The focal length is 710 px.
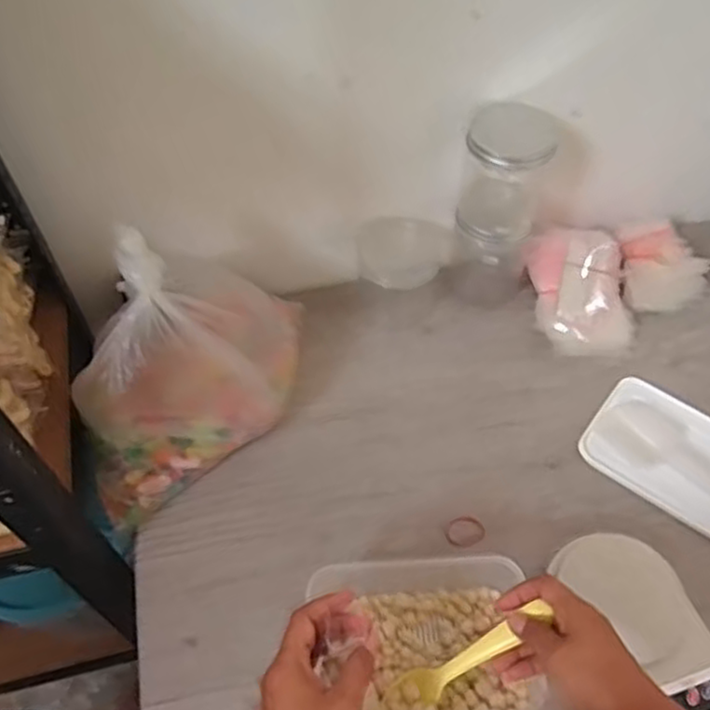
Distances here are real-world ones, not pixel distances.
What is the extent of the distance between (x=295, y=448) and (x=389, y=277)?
0.724ft

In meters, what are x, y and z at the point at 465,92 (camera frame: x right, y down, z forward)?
(0.109, -0.258, 0.702)

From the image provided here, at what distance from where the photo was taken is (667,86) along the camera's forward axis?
1.077 m

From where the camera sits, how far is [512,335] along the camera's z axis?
0.839 m

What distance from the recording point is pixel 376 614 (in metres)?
0.654

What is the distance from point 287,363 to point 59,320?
24.0 cm

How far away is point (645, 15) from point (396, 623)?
0.941m

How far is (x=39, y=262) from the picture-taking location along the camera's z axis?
71.5 cm

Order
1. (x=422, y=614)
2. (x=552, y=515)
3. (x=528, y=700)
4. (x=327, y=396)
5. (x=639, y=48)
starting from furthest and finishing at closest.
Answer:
1. (x=639, y=48)
2. (x=327, y=396)
3. (x=552, y=515)
4. (x=422, y=614)
5. (x=528, y=700)

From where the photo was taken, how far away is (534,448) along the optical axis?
757 millimetres

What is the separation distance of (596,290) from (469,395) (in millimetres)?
188

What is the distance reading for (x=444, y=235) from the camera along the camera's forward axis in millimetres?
822

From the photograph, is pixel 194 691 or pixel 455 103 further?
pixel 455 103

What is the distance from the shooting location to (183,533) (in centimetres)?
72.0

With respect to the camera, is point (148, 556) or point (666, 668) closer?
point (666, 668)

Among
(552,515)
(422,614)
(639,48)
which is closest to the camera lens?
(422,614)

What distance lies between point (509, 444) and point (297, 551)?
0.812ft

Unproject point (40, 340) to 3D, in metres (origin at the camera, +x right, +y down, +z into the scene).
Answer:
(-0.317, -0.015, 0.718)

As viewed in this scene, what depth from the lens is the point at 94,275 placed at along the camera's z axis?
0.802m

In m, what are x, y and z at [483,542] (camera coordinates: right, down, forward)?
(0.126, 0.185, 0.703)

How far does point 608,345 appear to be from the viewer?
2.661 feet

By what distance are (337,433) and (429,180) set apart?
0.291 m
